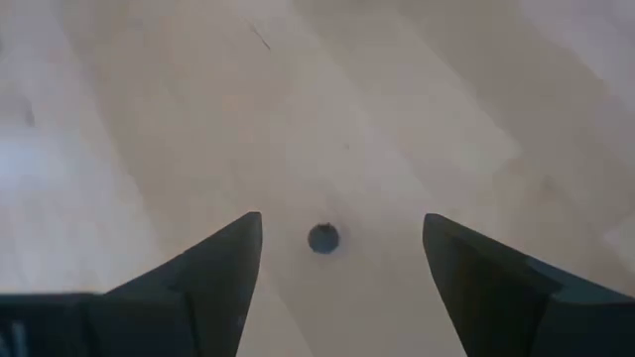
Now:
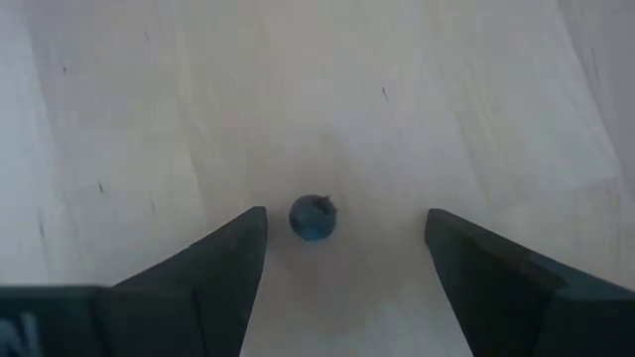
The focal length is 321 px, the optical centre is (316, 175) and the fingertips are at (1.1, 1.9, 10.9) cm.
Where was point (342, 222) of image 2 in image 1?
[345, 237]
